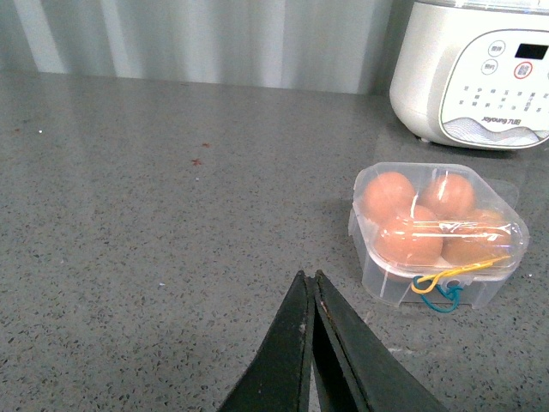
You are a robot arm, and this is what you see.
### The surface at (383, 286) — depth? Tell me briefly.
The surface at (383, 286) sits about 22.5 centimetres away.

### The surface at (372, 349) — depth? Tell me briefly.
The surface at (372, 349) sits about 6.8 centimetres away.

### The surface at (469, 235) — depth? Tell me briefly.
The surface at (469, 235) sits about 20.8 centimetres away.

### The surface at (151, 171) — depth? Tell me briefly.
The surface at (151, 171) sits about 37.2 centimetres away.

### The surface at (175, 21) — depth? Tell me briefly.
The surface at (175, 21) sits about 62.0 centimetres away.

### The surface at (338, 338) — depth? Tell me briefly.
The surface at (338, 338) sits about 7.1 centimetres away.

